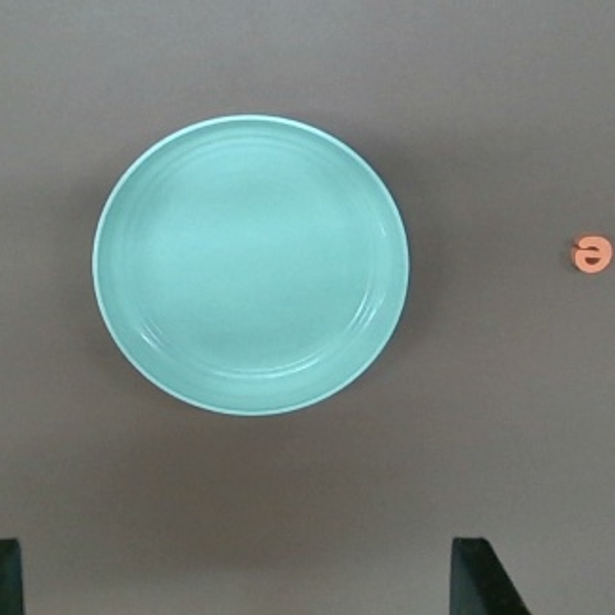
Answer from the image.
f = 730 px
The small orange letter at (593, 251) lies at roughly 482 mm from the camera.
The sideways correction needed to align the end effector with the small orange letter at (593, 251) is 215 mm to the right.
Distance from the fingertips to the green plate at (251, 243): 321 mm.
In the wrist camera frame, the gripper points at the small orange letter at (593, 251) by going up.
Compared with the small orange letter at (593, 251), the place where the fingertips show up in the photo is lower.
